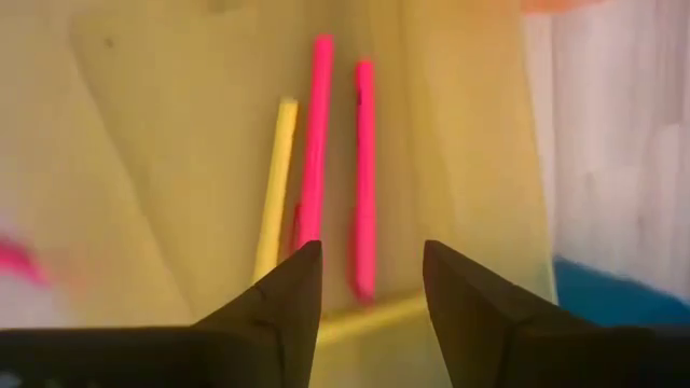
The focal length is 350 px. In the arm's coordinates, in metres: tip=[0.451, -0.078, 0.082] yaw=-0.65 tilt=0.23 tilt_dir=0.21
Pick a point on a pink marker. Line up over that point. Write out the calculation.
Pink marker: pixel (364, 208)
Where the gripper would land: (337, 199)
Offset right in the image ≈ 0.015 m
Offset up in the image ≈ -0.005 m
Image right, in the arm's axes = (cos(yaw), sin(yaw)) = (cos(-0.65), sin(-0.65)) = (0.796, -0.605)
Image up, in the arm's axes = (-sin(yaw), cos(yaw)) = (0.605, 0.796)
Move = offset right × image right + offset up × image up = 0.015 × (0.796, -0.605) + (-0.005) × (0.605, 0.796) = (0.009, -0.013) m
Goal = tip + move = (0.451, -0.078) + (0.009, -0.013) = (0.460, -0.091) m
Distance to move = √(0.009² + (-0.013)²) = 0.016 m
Already lined up (within 0.02 m)? 0.016 < 0.02, so yes
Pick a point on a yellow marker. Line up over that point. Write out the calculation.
Yellow marker: pixel (270, 237)
Where the gripper would land: (337, 199)
Offset right in the image ≈ -0.037 m
Offset up in the image ≈ -0.018 m
Image right, in the arm's axes = (cos(yaw), sin(yaw)) = (cos(-0.65), sin(-0.65)) = (0.796, -0.605)
Image up, in the arm's axes = (-sin(yaw), cos(yaw)) = (0.605, 0.796)
Move = offset right × image right + offset up × image up = -0.037 × (0.796, -0.605) + (-0.018) × (0.605, 0.796) = (-0.040, 0.008) m
Goal = tip + move = (0.451, -0.078) + (-0.040, 0.008) = (0.411, -0.070) m
Distance to move = √((-0.040)² + 0.008²) = 0.041 m
Already lined up (within 0.02 m)? 0.041 ≥ 0.02, so no
